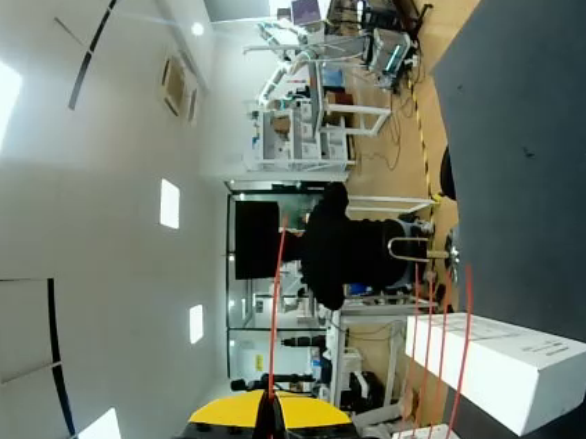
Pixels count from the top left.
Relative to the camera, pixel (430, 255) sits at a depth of 5.2 ft.
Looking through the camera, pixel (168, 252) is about 11.5 ft away.
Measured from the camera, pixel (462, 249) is 1.4 ft away.
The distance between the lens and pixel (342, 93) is 14.1 ft.
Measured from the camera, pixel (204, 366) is 15.1 ft away.
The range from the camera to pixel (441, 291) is 5.8 ft.
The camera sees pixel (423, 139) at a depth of 6.9 ft.
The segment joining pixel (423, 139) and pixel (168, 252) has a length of 10.4 ft.
